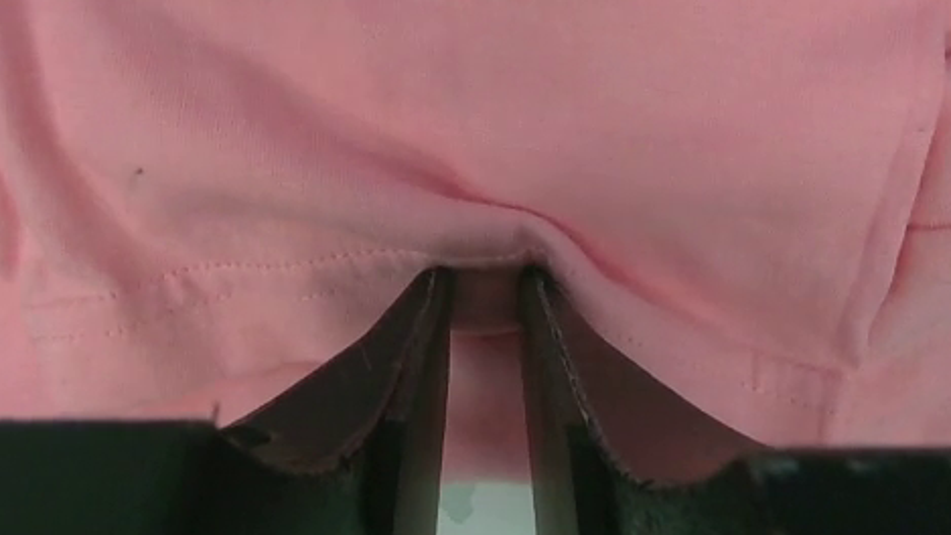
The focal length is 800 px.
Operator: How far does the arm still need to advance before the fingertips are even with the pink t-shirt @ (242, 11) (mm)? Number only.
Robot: 29
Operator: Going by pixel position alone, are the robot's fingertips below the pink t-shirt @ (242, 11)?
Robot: yes
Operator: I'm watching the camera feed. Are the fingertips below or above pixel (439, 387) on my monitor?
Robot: above
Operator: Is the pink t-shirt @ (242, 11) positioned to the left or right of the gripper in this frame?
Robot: left
